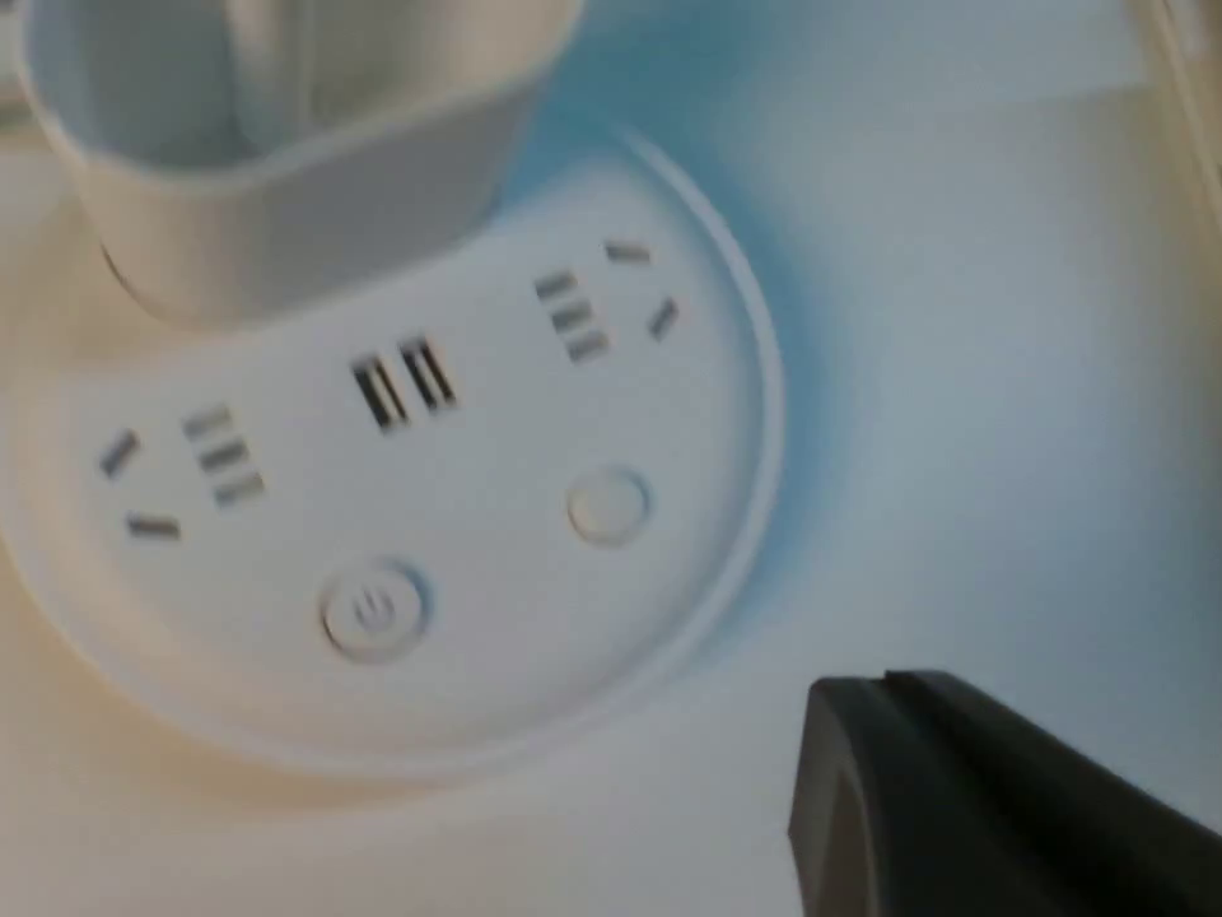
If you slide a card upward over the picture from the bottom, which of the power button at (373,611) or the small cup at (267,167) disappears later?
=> the small cup
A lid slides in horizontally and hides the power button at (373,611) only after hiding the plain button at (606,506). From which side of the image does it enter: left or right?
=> right
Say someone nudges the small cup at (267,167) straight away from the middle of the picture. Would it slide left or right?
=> left
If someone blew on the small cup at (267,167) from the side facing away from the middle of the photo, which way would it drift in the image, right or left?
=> right
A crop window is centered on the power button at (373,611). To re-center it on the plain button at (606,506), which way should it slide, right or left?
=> right
